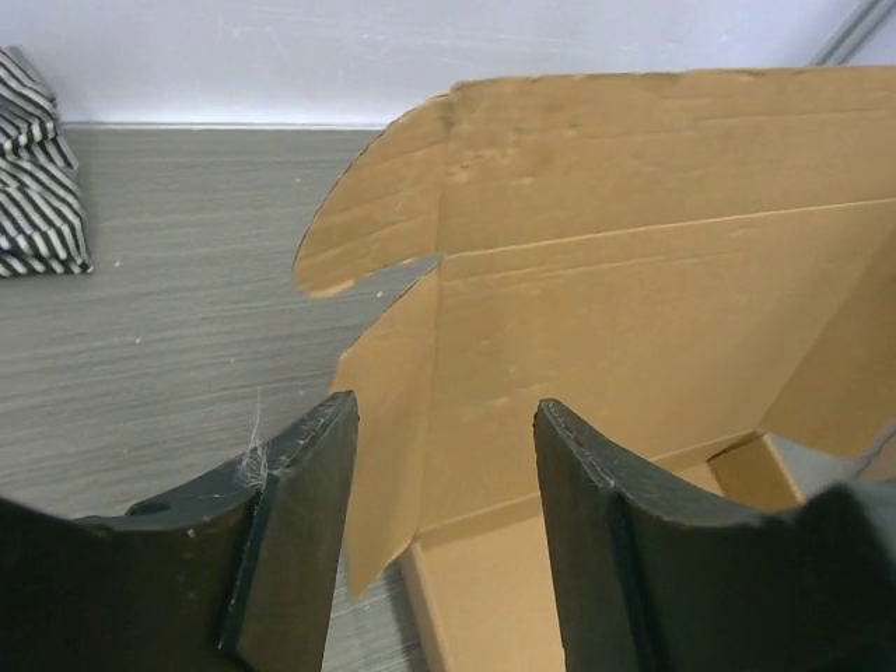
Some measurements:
distance gripper fingertips→the cardboard at x=664, y=245? Reply in plain English. Answer: The straight-line distance between the gripper tips and the cardboard at x=664, y=245 is 5 in.
